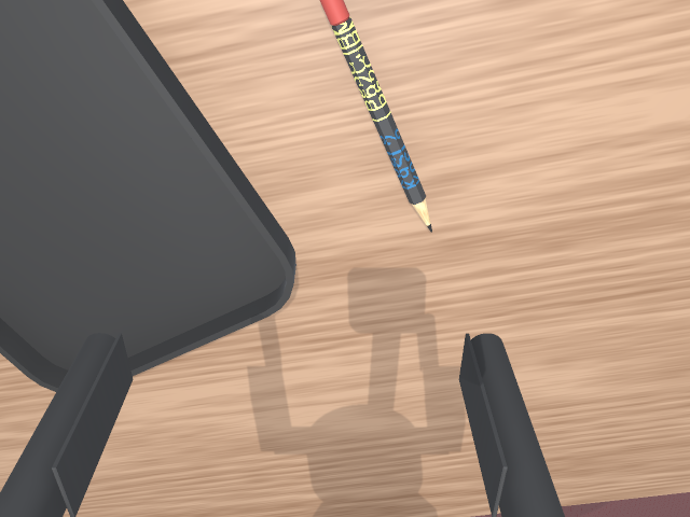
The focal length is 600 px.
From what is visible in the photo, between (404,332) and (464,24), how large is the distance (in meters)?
0.18

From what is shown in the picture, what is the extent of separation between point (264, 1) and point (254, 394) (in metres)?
0.24

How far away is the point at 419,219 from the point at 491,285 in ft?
0.20

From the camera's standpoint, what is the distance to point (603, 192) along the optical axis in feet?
1.00

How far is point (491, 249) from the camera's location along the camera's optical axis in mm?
325

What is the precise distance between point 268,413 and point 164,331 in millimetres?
93

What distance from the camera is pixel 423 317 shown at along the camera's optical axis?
35.2 cm

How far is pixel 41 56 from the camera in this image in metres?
0.27

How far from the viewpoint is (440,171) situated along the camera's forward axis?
0.30m

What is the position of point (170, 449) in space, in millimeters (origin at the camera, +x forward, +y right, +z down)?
(418, -122, 134)

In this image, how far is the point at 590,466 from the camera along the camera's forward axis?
427 mm

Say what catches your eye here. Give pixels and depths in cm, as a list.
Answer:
- pencil [376, 103]: 27.2 cm
- tray [118, 199]: 30.6 cm

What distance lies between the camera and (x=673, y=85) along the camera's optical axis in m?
0.28

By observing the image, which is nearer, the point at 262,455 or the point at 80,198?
the point at 80,198

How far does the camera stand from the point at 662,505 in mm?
1892

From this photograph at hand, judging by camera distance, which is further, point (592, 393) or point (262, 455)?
point (262, 455)

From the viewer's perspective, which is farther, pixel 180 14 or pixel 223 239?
pixel 223 239

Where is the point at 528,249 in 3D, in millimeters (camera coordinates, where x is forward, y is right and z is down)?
(325, 100, -5)
